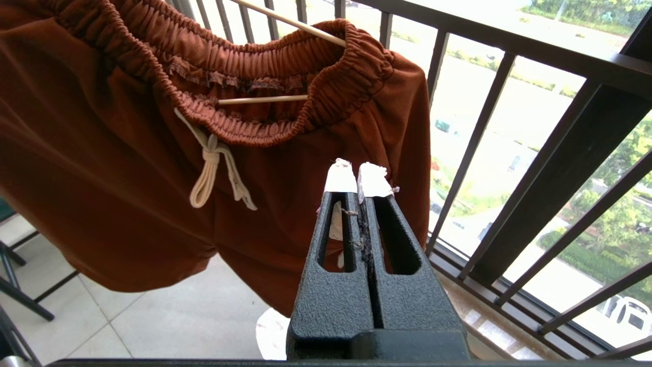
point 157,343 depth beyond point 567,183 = 45.9 cm
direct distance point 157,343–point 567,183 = 127.8 cm
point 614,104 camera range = 51.7 cm
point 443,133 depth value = 81.0 cm
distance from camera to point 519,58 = 57.5 cm
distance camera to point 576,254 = 75.0 cm
